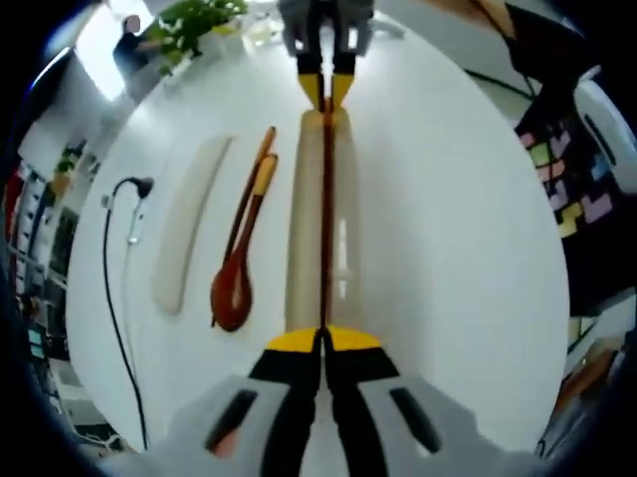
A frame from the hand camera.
Comparing how far the surface at (x=354, y=326) and the surface at (x=264, y=173) are from the camera, the nearer is the surface at (x=354, y=326).
Measured from the camera, the surface at (x=440, y=77) is 25.0cm away.
The range from the camera to the surface at (x=481, y=365) is 11.3cm.
In the real scene, the surface at (x=481, y=365) and the surface at (x=440, y=77) are separated by 42.9cm, point to point.
From the viewpoint of this photo, the surface at (x=190, y=361) is 14.7cm away.
In the depth comparison of the surface at (x=146, y=261) and the surface at (x=264, y=314), the closer one is the surface at (x=264, y=314).
As the crow flies, the surface at (x=146, y=261) to the surface at (x=354, y=326) is 26.0cm.
